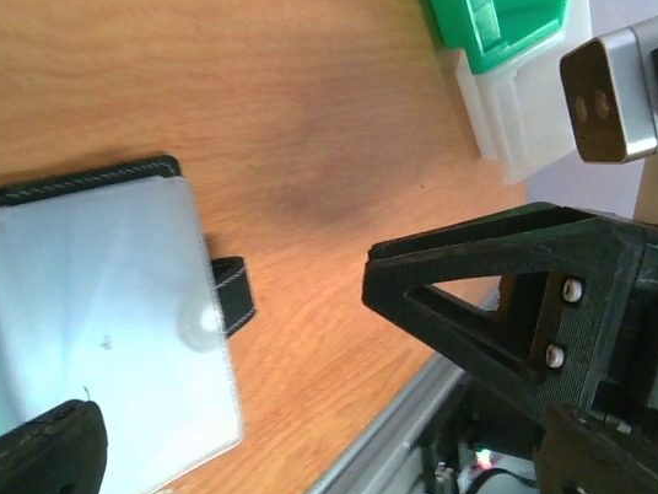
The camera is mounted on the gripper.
Find the depth of the point at (32, 173). (in mm) Roughly is fine.
About 131 mm.
camera to the point at (560, 210) distance pls
(in mm) Roughly is fine.
I'd estimate 181 mm.
Measured from the camera, is the point at (318, 413) farther than the point at (516, 247)? True or false?
True
